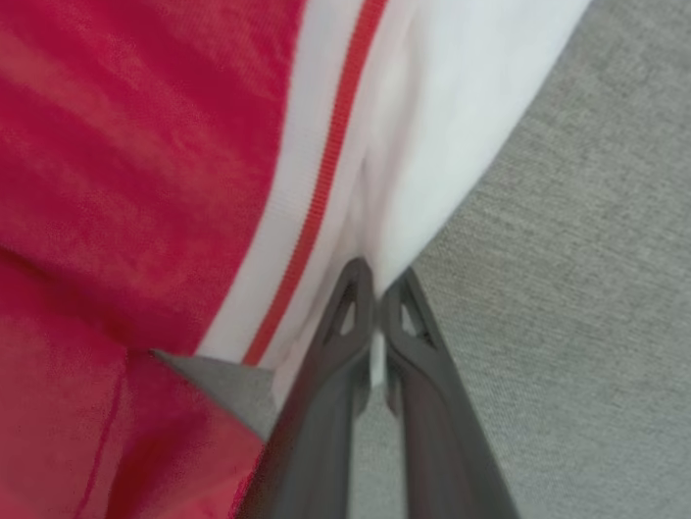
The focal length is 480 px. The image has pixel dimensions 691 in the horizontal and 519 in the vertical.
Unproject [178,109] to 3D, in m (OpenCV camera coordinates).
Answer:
(-0.032, -0.029, 0.092)

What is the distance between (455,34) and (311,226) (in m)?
0.050

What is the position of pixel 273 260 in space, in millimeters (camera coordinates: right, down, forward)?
(-16, 0, 109)

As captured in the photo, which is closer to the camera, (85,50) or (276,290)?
(85,50)

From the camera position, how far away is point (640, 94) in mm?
103

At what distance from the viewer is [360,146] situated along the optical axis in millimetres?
101

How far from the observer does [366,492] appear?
15.0 centimetres

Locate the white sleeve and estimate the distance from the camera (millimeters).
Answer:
[475,71], 97 millimeters

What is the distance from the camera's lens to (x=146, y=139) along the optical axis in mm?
93

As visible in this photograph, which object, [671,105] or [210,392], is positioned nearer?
[671,105]

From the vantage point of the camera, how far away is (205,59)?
0.290ft

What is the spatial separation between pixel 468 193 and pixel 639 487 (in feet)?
0.420

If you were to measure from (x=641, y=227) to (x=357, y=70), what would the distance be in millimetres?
82

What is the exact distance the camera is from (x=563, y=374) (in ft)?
0.447

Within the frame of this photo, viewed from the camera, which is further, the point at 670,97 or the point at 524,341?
the point at 524,341

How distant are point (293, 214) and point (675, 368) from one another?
122mm

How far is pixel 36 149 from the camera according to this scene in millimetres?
92

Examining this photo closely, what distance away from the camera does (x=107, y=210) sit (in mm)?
99
